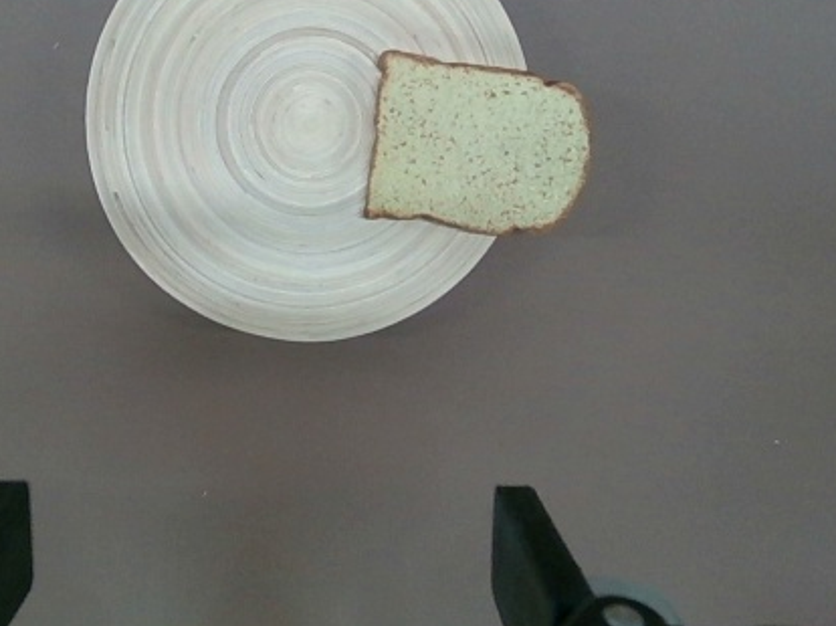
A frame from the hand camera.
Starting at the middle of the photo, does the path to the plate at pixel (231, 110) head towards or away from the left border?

towards

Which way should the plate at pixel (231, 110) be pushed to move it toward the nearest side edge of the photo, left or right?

left

